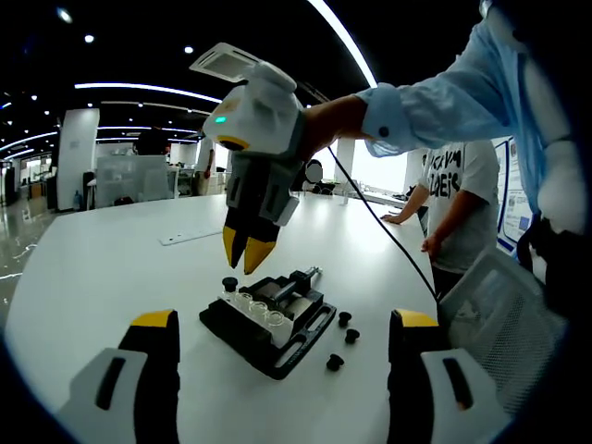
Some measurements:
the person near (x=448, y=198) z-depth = 57.9 centimetres
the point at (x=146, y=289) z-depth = 23.9 centimetres
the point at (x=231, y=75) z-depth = 225.0 centimetres
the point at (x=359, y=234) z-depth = 69.8 centimetres
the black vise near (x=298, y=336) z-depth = 21.2 centimetres
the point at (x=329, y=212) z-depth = 106.5 centimetres
